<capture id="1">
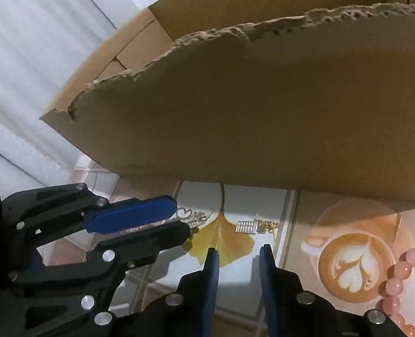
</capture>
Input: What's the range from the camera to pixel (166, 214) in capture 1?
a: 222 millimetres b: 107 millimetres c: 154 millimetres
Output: c: 154 millimetres
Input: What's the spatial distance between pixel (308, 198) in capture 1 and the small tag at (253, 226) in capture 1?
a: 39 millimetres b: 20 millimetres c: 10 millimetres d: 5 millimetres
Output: a: 39 millimetres
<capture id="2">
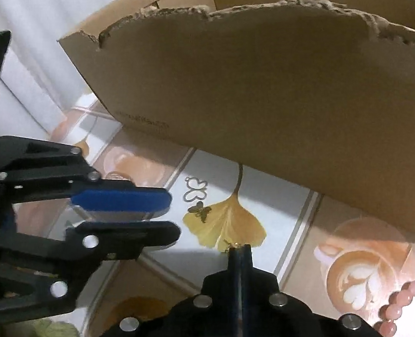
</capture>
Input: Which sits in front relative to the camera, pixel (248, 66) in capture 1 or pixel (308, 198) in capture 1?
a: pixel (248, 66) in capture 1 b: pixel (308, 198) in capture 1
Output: a: pixel (248, 66) in capture 1
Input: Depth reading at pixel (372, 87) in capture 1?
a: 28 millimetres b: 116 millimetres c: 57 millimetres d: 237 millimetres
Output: c: 57 millimetres
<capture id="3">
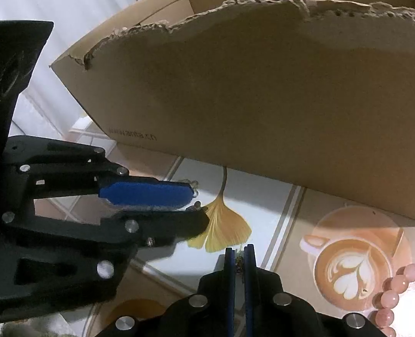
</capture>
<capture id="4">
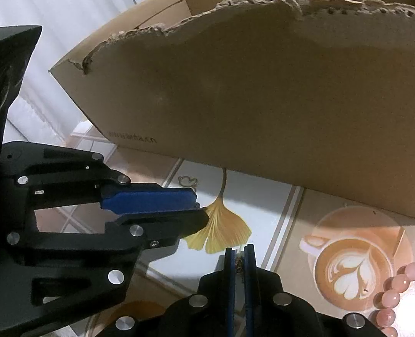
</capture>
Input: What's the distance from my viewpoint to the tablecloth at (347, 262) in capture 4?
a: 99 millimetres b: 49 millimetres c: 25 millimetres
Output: a: 99 millimetres
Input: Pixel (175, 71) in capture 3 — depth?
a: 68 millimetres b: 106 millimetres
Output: b: 106 millimetres
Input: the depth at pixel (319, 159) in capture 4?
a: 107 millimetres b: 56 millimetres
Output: a: 107 millimetres
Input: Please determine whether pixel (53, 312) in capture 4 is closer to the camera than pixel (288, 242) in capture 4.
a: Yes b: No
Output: a: Yes
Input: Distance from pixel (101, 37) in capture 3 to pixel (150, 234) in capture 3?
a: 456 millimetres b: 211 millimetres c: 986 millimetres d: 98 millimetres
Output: b: 211 millimetres
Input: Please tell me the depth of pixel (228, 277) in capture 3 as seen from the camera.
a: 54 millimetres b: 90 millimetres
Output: b: 90 millimetres
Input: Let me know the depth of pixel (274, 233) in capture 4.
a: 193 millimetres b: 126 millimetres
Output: b: 126 millimetres
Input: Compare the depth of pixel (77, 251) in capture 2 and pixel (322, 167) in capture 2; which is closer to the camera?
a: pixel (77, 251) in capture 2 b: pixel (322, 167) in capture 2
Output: a: pixel (77, 251) in capture 2
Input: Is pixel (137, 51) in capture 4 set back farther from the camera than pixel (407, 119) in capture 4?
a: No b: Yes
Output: b: Yes
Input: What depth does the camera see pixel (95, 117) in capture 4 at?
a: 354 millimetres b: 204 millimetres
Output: b: 204 millimetres
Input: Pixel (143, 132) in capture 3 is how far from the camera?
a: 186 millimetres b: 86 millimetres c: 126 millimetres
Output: a: 186 millimetres
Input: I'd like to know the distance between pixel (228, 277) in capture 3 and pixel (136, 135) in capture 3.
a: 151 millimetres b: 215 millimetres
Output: a: 151 millimetres
